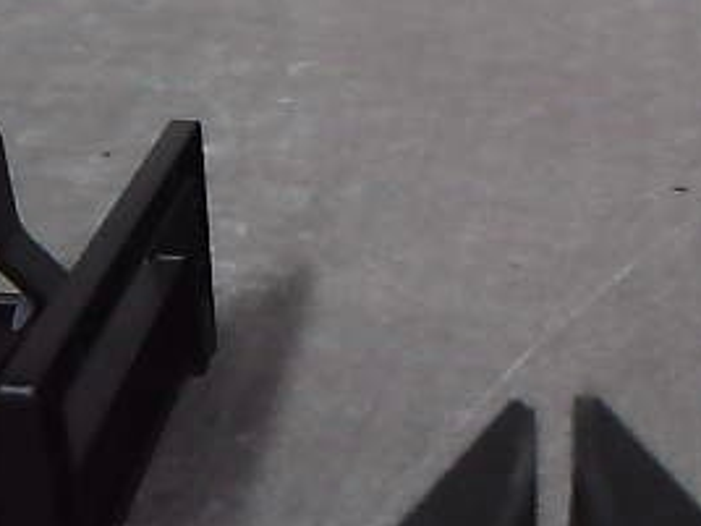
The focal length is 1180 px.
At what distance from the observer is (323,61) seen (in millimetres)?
559

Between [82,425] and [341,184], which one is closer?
[82,425]

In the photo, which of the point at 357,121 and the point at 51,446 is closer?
the point at 51,446

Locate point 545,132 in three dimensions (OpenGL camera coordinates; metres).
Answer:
(0.082, 0.056, -0.497)

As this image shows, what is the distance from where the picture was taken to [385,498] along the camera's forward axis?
0.319 m

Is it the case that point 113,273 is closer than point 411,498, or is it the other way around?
point 113,273

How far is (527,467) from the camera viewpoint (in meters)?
0.106

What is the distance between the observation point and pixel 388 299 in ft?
1.294

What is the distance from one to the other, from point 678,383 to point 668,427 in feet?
0.072

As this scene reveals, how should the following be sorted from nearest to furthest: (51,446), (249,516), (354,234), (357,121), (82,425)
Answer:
(51,446), (82,425), (249,516), (354,234), (357,121)

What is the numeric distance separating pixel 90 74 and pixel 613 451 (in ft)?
1.552

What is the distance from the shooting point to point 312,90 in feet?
1.749

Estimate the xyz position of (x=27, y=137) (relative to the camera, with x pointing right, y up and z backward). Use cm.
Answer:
(-12.7, 5.1, -49.6)

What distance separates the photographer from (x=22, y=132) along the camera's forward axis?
498 millimetres

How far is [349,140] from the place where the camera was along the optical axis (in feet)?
1.617

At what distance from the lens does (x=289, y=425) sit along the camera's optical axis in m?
0.344

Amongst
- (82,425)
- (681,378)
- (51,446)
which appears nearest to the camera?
(51,446)

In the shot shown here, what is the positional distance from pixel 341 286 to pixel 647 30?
0.286 metres

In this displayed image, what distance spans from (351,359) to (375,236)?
71 millimetres

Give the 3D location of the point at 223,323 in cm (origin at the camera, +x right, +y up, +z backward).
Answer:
(-3.9, -1.8, -38.6)

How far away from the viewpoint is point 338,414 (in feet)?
1.143

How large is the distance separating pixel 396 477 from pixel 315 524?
0.026 m

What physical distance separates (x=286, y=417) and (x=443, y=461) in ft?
0.157
